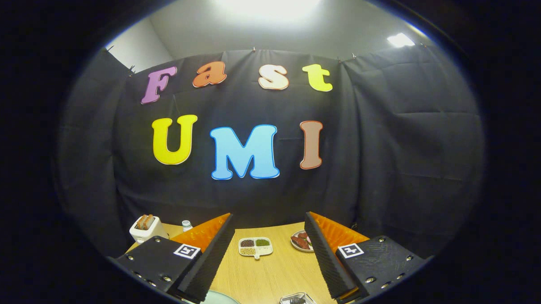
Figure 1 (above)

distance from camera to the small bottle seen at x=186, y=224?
47.7 centimeters.

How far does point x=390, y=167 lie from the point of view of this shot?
60.2 centimeters.

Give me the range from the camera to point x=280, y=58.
79.3 centimeters.

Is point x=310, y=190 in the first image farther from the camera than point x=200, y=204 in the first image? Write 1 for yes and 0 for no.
1

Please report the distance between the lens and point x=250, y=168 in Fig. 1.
73.0 centimeters.

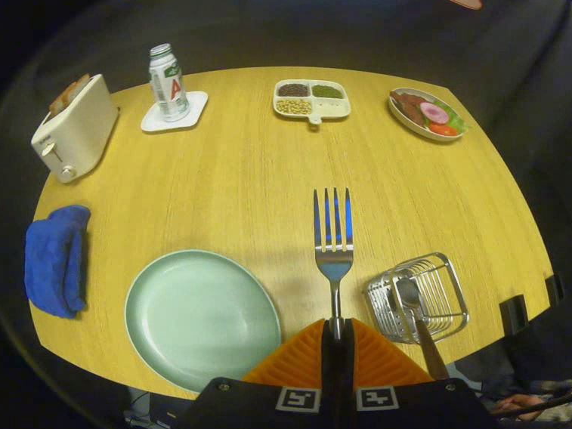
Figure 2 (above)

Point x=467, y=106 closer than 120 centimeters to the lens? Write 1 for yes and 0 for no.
1

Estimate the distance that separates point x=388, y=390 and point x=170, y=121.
54.1 centimeters.

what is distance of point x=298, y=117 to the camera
43.8 centimeters.

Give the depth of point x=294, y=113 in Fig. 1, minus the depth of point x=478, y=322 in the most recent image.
54.0 centimeters.

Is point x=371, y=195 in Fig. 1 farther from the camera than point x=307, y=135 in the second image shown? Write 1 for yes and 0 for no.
1

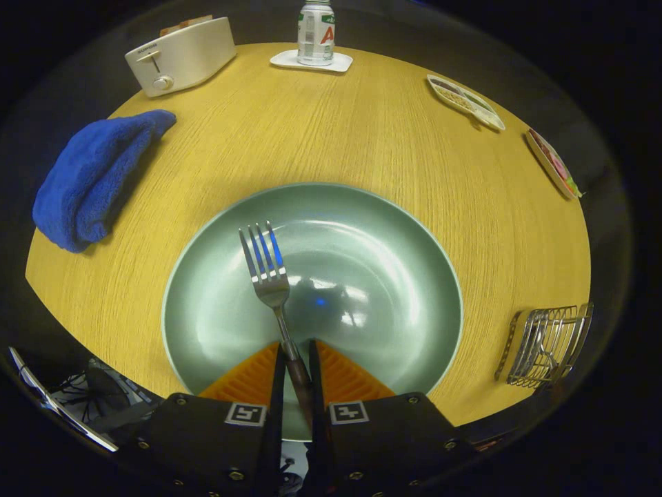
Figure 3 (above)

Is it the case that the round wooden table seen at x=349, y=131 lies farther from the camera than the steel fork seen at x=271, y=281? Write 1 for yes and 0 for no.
1

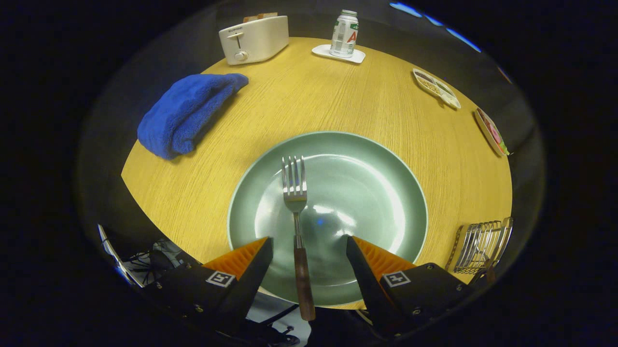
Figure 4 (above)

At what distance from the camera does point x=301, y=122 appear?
19.1 centimeters.

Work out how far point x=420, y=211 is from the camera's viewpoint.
13.8 centimeters.

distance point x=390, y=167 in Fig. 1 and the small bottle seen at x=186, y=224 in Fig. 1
110.2 centimeters.

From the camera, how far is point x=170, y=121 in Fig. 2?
42.2 centimeters.

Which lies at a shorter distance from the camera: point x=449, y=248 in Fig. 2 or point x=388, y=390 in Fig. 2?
Point x=388, y=390 in Fig. 2.

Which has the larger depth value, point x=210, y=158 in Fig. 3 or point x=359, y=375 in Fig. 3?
Point x=210, y=158 in Fig. 3.

